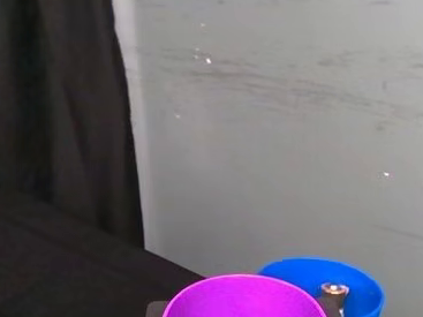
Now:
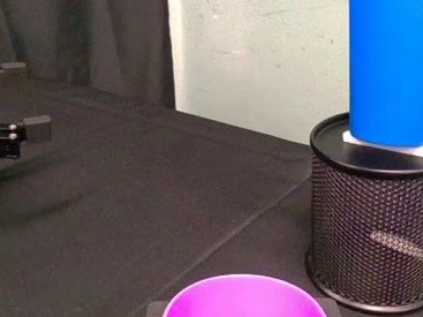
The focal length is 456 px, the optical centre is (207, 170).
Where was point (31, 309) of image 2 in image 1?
out of view
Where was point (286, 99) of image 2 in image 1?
[249, 200]
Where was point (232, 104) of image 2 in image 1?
[197, 199]
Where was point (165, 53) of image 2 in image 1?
[128, 150]
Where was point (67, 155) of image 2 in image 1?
[12, 315]
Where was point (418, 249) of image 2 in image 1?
out of view
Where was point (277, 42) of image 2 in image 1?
[237, 146]
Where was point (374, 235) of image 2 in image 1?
out of view
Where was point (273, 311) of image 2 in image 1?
moved
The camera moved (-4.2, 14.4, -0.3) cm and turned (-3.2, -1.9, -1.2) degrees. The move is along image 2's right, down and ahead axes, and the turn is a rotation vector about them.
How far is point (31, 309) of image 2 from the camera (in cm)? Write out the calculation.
In image 1: out of view, so can't triangulate
Estimated depth ≈ 29.3 cm
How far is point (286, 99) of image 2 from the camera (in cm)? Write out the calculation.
In image 1: (249, 200)
Lens distortion: small
Corrected for the turn = (249, 200) rotated by (3.2, 1.9, 1.2) degrees = (264, 176)
Parallax in y = 176 - 99 = 77 px
Pixels from centre = 176 - 170 = 6 px
Depth = (focal length · move down - pixels from centre · move ahead) / parallax = (456 · 14.4 - 6 · (-0.3)) / 77 = (6566.4 - (-1.8)) / 77 = 6568.2 / 77 = 85.3 cm
